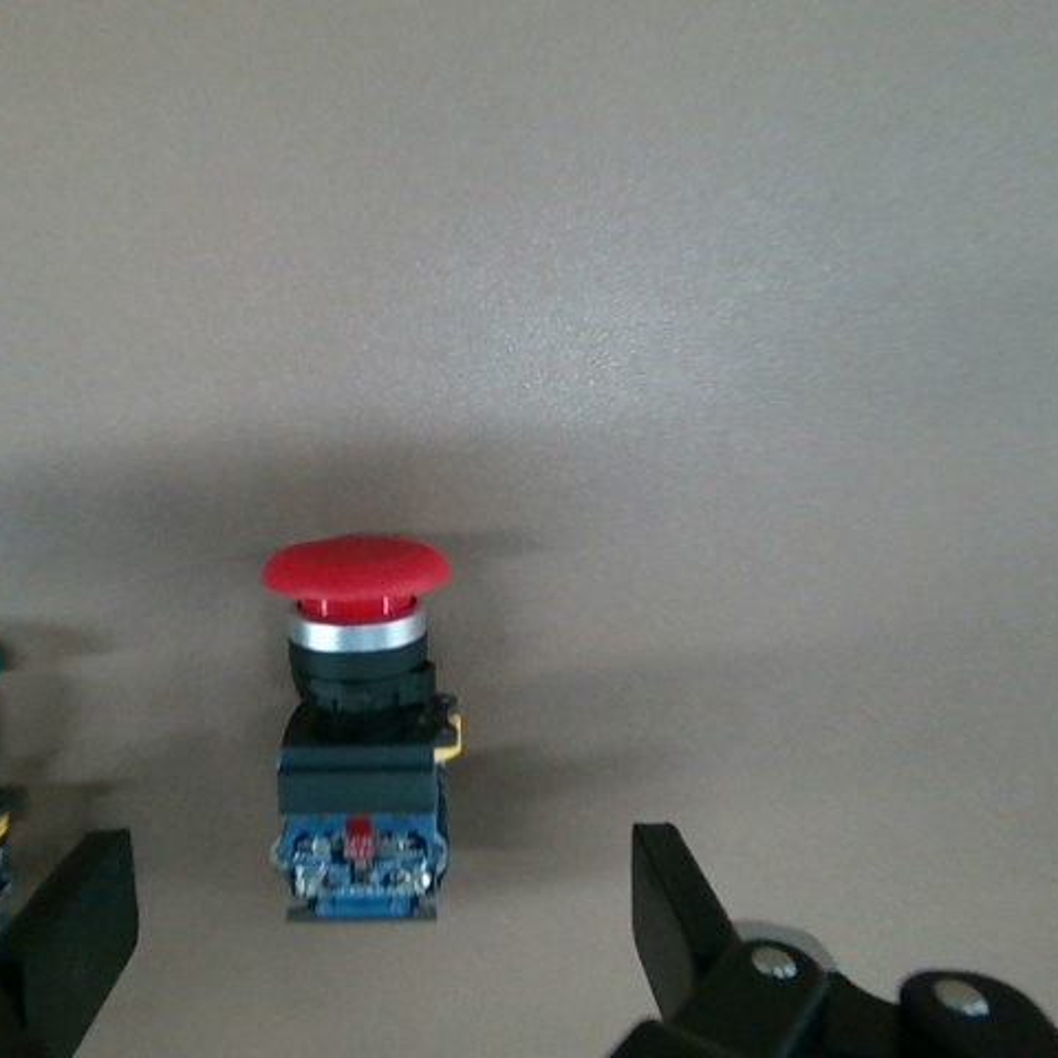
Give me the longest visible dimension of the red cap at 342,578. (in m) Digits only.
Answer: 0.038
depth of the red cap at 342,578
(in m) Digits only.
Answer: 0.172
